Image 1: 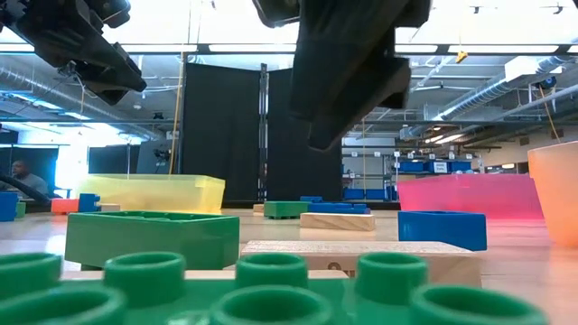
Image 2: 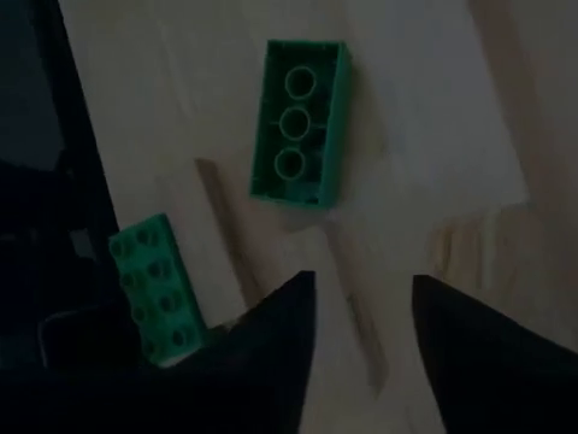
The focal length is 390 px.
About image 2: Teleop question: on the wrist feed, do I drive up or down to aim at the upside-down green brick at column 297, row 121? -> Up.
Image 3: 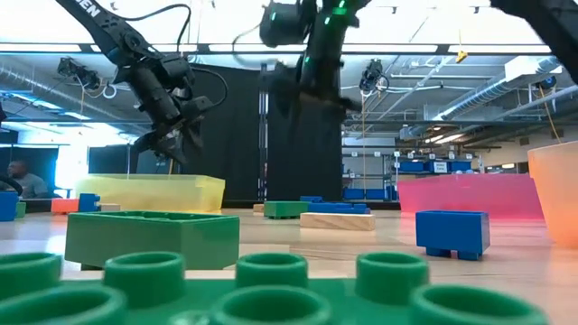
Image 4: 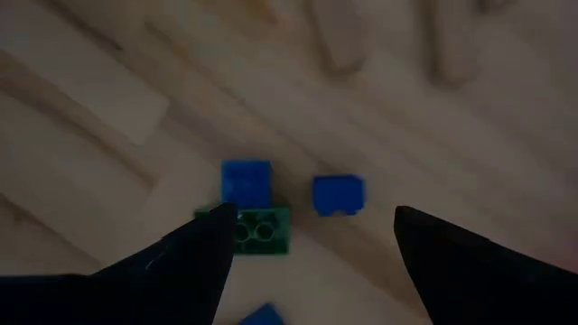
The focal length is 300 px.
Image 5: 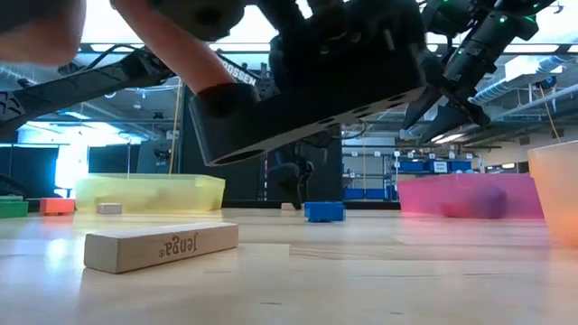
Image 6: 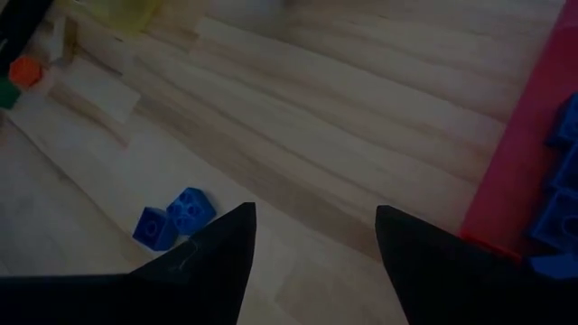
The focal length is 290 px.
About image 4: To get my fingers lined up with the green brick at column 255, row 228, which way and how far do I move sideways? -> Left 3.5 centimetres.
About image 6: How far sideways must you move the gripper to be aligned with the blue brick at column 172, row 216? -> Left 12.1 centimetres.
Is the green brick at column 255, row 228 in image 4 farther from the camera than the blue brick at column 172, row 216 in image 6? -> No.
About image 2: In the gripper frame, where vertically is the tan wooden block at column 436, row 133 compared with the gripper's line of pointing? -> Up 3.2 centimetres.
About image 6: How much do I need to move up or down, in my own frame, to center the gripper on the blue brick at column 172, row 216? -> Down 8.6 centimetres.
